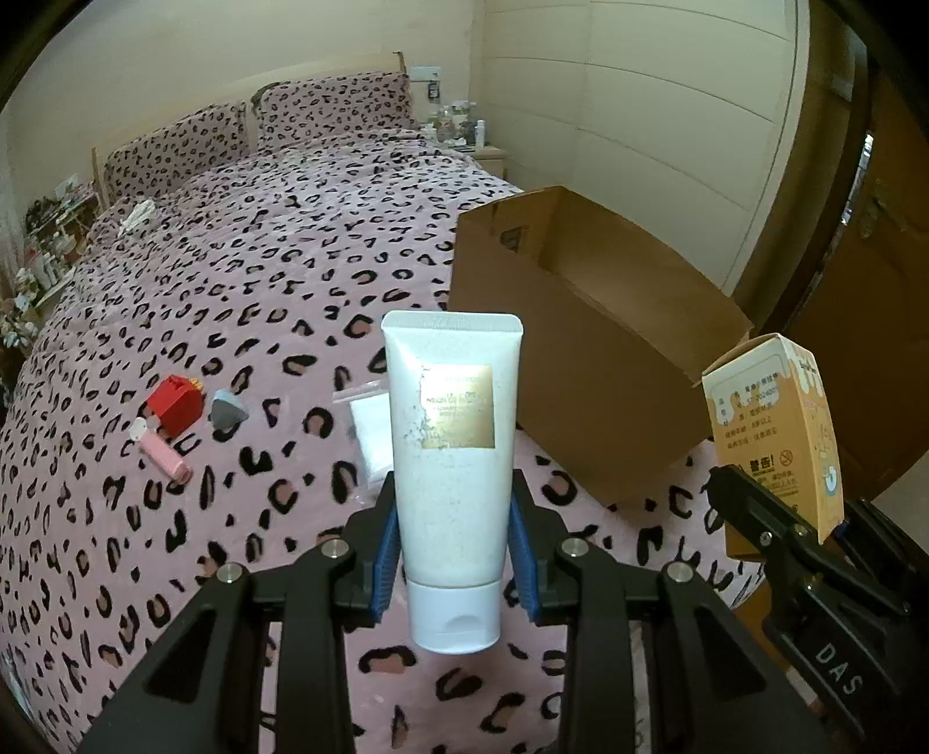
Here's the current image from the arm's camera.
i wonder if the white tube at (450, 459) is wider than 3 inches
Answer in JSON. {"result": false}
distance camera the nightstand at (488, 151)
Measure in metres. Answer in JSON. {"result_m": 1.487}
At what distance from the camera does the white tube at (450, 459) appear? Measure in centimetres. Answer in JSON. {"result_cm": 9.4}
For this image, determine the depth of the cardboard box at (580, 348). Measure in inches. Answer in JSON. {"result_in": 8.6}
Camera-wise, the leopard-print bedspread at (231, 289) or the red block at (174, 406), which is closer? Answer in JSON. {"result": "red block"}
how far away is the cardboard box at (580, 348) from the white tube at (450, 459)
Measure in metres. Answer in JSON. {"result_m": 0.156}
